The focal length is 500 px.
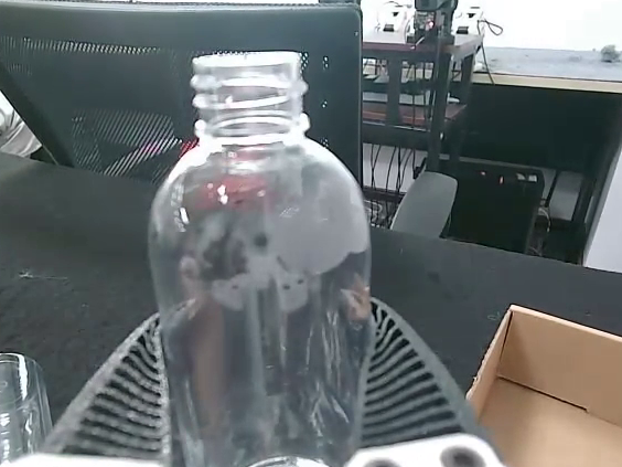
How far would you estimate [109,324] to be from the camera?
1.098 feet

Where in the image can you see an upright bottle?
(263, 266)

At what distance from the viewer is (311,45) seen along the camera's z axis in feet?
1.29

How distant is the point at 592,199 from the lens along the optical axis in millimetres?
1550

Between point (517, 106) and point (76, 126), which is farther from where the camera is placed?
point (517, 106)

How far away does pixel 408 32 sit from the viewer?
1.18m

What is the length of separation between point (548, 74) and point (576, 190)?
39.6 centimetres

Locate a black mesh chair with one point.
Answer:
(170, 66)

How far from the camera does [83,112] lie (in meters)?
0.54

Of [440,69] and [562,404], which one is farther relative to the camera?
[440,69]

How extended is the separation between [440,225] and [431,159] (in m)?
0.61

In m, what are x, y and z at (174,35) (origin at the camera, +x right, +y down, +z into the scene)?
(-0.116, -0.169, 0.423)

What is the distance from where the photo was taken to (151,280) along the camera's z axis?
14.85 inches

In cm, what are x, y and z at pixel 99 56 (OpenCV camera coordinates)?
(-19.9, -16.6, 46.5)

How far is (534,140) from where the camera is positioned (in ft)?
5.05

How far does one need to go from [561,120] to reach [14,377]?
1.56 metres

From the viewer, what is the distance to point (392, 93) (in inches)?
48.93

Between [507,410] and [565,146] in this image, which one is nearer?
[507,410]

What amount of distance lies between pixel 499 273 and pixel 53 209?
0.41 metres
